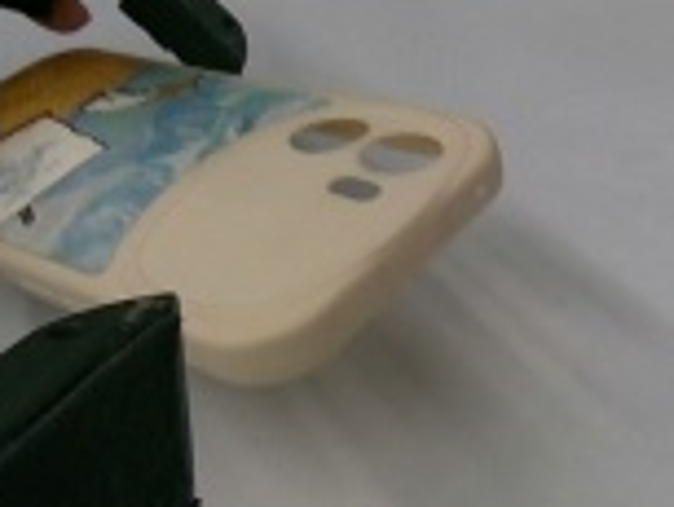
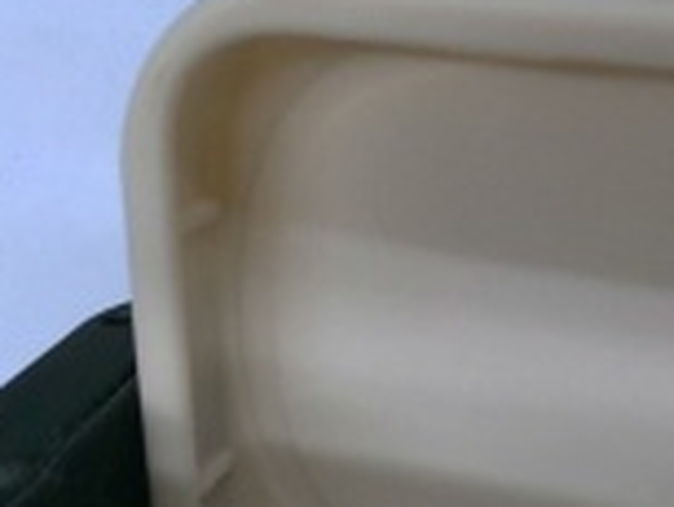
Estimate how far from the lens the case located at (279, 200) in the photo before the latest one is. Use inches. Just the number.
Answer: 8.1
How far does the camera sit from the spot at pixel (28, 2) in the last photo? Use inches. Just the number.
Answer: 9.0
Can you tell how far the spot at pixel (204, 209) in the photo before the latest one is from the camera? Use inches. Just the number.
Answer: 8.3
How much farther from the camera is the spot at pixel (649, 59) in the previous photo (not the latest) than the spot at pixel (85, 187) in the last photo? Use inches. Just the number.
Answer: 4.2
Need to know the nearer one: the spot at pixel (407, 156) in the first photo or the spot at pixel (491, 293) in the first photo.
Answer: spot at pixel (407, 156) in the first photo
